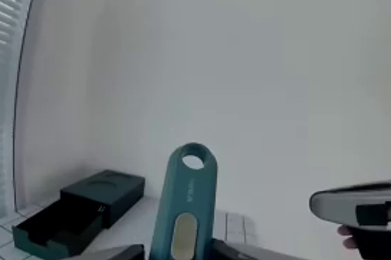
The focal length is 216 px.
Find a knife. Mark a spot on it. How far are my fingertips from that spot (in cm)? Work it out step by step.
Where the fingertips would meet: pixel (186, 241), depth: about 11.0 cm
Knife: pixel (180, 240), depth: about 9.4 cm
Ahead = object depth - fingertip depth = 9.4 - 11.0 = -1.6 cm
Right of the fingertips: about -0.4 cm
Down from the fingertips: about -0.8 cm
Total distance = sqrt(ahead^2 + right^2 + down^2) = sqrt((-1.6)^2 + (-0.4)^2 + (-0.8)^2) = 1.8 cm
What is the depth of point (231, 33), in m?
0.608
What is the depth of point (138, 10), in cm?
66.1
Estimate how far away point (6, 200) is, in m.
0.455
